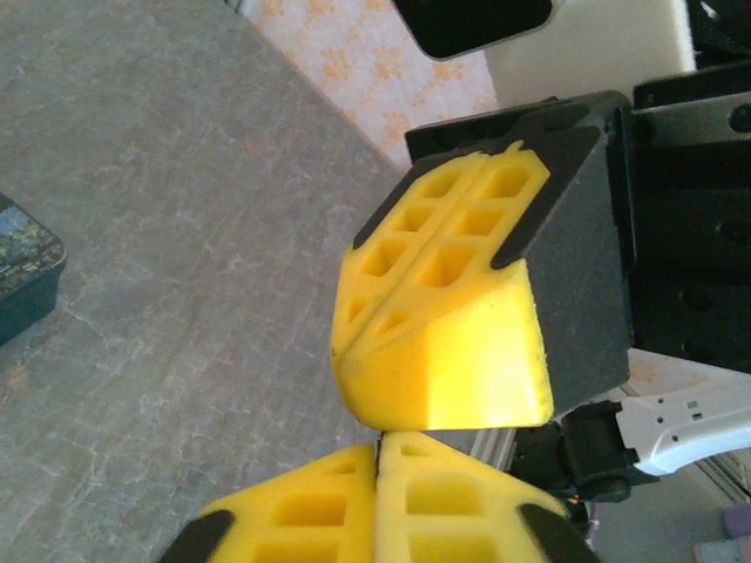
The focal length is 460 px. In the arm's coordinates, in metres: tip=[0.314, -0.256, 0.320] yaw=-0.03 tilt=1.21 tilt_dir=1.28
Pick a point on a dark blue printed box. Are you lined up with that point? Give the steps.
Dark blue printed box: pixel (21, 268)
Where the gripper would land if it went straight down: (375, 453)
Error right in the picture ≈ -0.119 m
Error up in the picture ≈ 0.157 m
Picture right, in the arm's axes = (cos(yaw), sin(yaw)) = (cos(-0.03), sin(-0.03)) = (1.000, -0.030)
Picture up, in the arm's axes = (-sin(yaw), cos(yaw)) = (0.030, 1.000)
Move = error right · picture right + error up · picture up = -0.119 · (1.000, -0.030) + 0.157 · (0.030, 1.000) = (-0.114, 0.161) m
Goal = tip + move = (0.314, -0.256) + (-0.114, 0.161) = (0.200, -0.095) m
Length of the move = √((-0.114)² + 0.161²) = 0.197 m
Lined up (within 0.02 m)? 0.197 ≥ 0.02, so no
